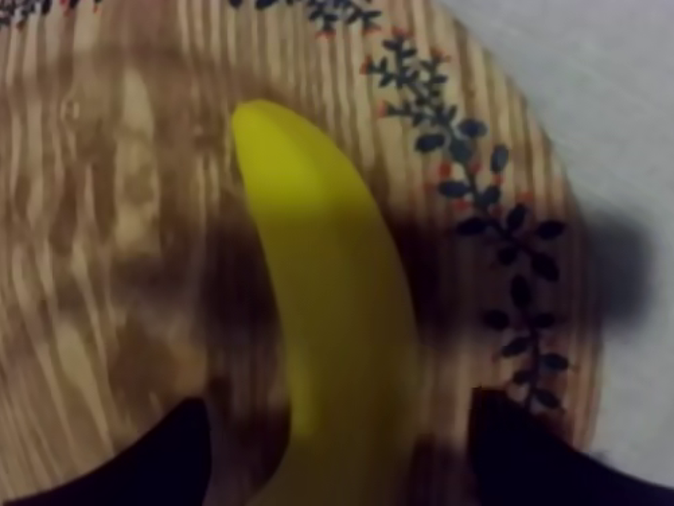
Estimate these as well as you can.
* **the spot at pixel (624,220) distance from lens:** 0.14 meters
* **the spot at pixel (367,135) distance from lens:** 0.15 meters
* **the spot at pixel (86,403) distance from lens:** 0.18 meters
